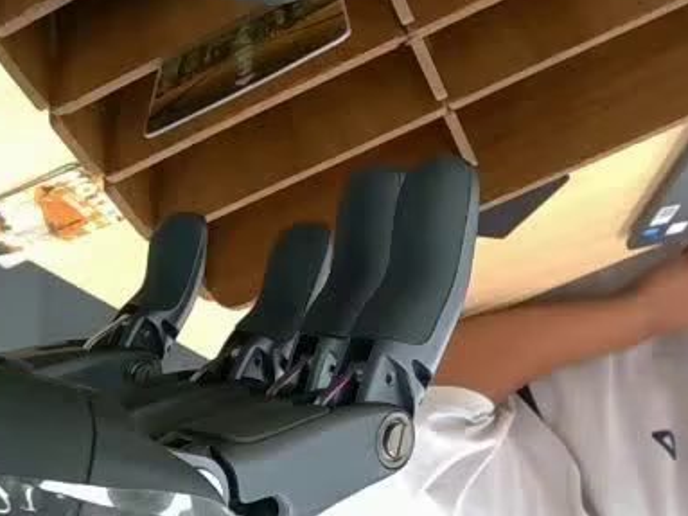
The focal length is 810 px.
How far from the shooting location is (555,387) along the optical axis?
2.547ft

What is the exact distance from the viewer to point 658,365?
763 mm

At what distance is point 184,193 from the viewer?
274mm

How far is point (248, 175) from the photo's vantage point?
0.267 m

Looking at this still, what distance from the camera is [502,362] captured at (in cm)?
74.4
